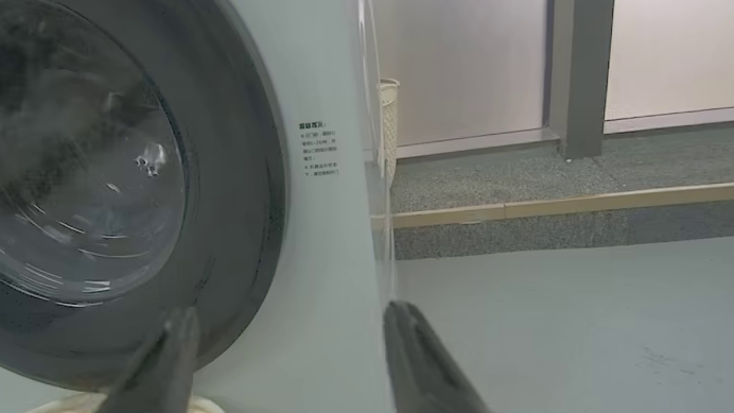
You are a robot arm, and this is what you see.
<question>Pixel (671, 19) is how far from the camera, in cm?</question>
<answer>127.5</answer>
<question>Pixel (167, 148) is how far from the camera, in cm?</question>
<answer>46.4</answer>
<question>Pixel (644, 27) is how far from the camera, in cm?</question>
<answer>128.2</answer>
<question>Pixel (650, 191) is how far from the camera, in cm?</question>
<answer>111.7</answer>
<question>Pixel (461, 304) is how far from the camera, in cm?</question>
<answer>102.7</answer>
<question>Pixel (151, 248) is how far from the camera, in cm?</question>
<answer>50.5</answer>
